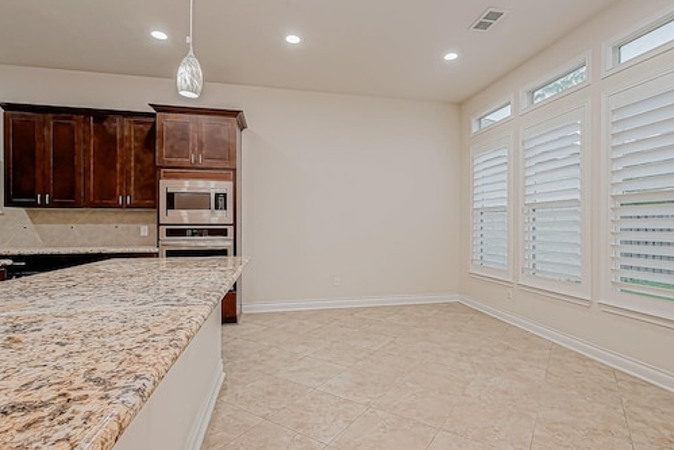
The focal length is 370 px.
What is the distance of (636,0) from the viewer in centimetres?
275

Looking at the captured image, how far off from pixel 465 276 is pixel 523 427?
3242 mm

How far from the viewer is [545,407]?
2278 mm

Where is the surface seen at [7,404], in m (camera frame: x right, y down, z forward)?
(-0.46, 0.25, 0.54)

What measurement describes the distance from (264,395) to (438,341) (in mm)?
1833

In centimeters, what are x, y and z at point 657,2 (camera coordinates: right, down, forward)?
(233, -162, 261)

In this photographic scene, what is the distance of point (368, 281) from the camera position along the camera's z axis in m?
5.08

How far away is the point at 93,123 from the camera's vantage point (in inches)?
163

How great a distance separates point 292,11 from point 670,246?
338 cm

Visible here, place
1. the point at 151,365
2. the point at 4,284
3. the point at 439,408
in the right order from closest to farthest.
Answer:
the point at 151,365 → the point at 4,284 → the point at 439,408

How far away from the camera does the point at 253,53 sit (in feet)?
12.8

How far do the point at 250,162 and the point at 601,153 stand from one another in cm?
375

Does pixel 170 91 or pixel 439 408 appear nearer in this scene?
pixel 439 408

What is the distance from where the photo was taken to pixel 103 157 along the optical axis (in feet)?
13.6

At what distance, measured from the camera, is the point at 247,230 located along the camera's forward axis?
4.75 metres

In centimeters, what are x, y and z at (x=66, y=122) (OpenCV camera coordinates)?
(-288, -110, 409)

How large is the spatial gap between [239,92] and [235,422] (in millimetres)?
3892

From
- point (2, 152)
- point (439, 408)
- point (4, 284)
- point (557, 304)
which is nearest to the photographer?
point (4, 284)

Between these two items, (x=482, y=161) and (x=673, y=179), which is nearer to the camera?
(x=673, y=179)

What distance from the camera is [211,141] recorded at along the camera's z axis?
411 cm

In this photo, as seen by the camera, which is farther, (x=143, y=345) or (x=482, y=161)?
(x=482, y=161)

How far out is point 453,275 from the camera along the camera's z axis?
17.5ft

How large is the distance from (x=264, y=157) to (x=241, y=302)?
72.6 inches
